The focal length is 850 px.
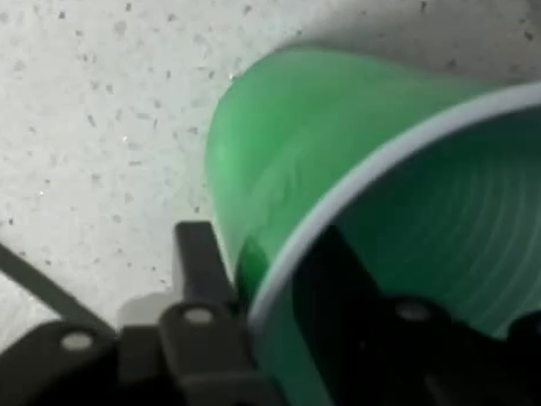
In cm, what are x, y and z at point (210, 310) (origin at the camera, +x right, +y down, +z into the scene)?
(-0.9, 1.6, 13.0)

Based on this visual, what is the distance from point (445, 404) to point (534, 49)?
6.79 inches

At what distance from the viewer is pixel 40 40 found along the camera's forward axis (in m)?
0.23

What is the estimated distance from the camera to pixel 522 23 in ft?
0.82

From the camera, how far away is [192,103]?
245 millimetres

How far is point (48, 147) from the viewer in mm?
244

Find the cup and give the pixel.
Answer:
(282, 121)

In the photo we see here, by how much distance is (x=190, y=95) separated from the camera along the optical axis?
0.802 ft

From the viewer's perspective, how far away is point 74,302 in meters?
0.26

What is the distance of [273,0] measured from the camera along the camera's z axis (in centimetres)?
23.8

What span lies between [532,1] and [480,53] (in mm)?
18

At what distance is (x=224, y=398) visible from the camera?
99 millimetres

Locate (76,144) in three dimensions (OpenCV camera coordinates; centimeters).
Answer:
(-5.7, -1.7, 24.4)

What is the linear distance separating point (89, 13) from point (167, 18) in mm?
22

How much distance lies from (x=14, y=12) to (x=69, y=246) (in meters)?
0.07
